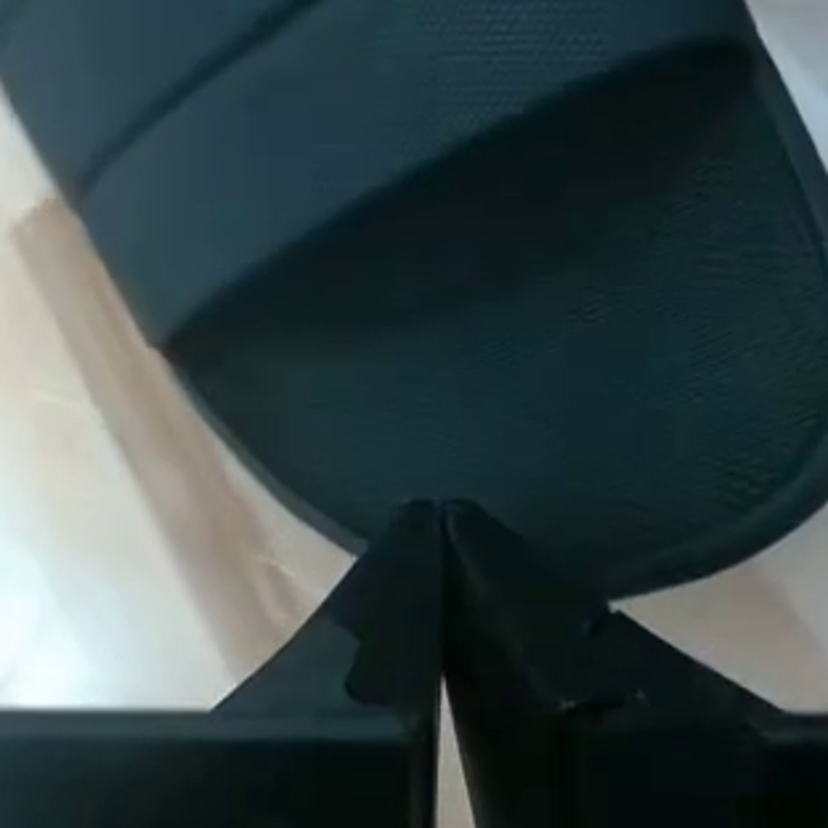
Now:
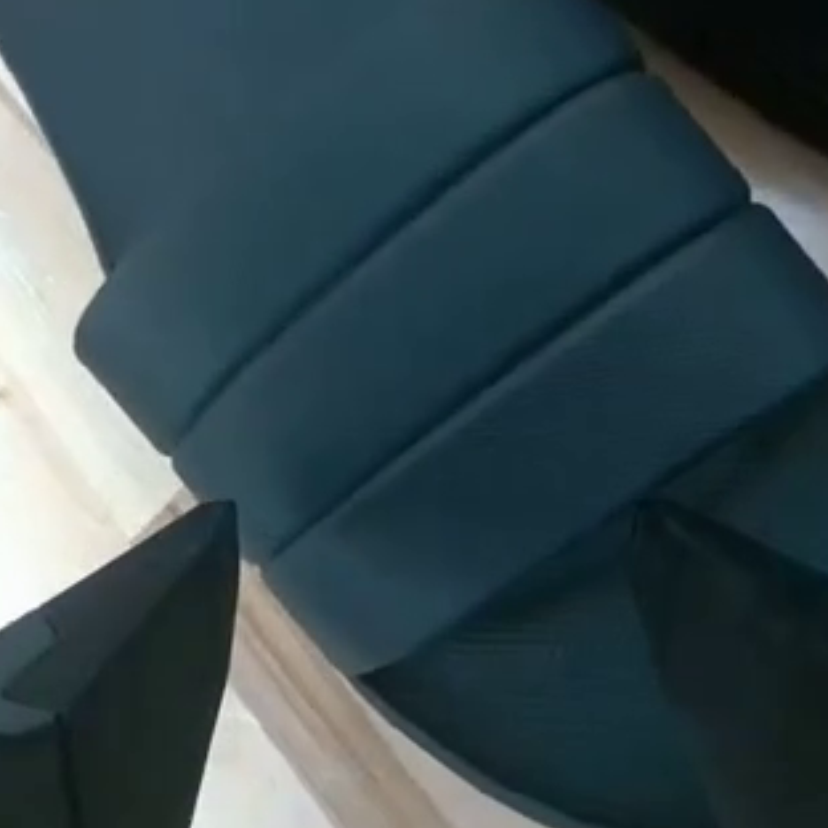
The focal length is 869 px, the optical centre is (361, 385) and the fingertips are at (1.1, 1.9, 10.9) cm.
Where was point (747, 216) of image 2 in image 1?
out of view
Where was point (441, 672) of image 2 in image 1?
[245, 364]
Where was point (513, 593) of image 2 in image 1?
[307, 278]
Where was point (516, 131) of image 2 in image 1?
out of view
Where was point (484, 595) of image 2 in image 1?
[264, 258]
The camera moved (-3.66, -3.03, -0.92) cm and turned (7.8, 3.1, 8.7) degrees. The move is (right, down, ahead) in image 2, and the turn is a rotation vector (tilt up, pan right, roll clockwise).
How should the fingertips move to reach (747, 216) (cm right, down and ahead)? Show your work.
In image 1: out of view, so can't triangulate
Depth ≈ 11.2 cm
Right of the camera = (x - centre x) × depth / focal length = (747 - 361) × 11.2 / 869 = 5.0 cm
Down from the camera = (y - centre y) × depth / focal length = (216 - 385) × 11.2 / 869 = -2.2 cm
Offset = (right, down, depth) - fingertips = (5.0, -2.2, 11.2) - (1.1, 1.9, 10.9) = (3.9, -4.1, 0.3) cm
Between the fingers? no
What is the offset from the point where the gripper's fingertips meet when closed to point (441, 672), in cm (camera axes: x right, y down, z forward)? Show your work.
In image 1: (245, 364)
Lens distortion: small
Without the rotation = (245, 364) rotated by (-7.8, -3.1, -8.7) degrees = (203, 504)
Parallax in x = 203 - 441 = -238 px
Pixels from centre = 203 - 361 = -158 px
Depth = (focal length × move right - pixels from centre × move ahead) / parallax = (869 × (-3.66) - (-158) × (-0.92)) / (-238) = (-3180.54 - 145.36) / (-238) = -3325.9 / (-238) = 14.0 cm
Right of the camera = (x - centre x) × depth / focal length = (441 - 361) × 14.0 / 869 = 1.3 cm
Down from the camera = (y - centre y) × depth / focal length = (672 - 385) × 14.0 / 869 = 4.6 cm
Offset = (right, down, depth) - fingertips = (1.3, 4.6, 14.0) - (1.1, 1.9, 10.9) = (0.2, 2.7, 3.1) cm
Between the fingers? no
